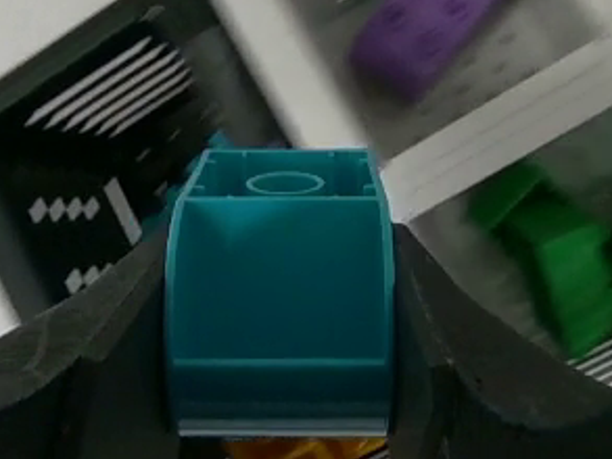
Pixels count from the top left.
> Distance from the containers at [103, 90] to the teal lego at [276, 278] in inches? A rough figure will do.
Around 8 inches
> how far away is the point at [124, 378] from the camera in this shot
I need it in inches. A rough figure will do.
Around 4 inches
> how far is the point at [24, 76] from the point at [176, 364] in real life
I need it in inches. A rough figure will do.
Around 7 inches
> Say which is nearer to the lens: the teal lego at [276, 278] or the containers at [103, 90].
The teal lego
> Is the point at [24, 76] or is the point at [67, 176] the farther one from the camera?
The point at [67, 176]
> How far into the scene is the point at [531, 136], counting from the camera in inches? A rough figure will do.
Around 9 inches
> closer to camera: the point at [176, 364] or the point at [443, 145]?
The point at [176, 364]
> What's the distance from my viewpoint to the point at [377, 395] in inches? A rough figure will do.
Around 5 inches
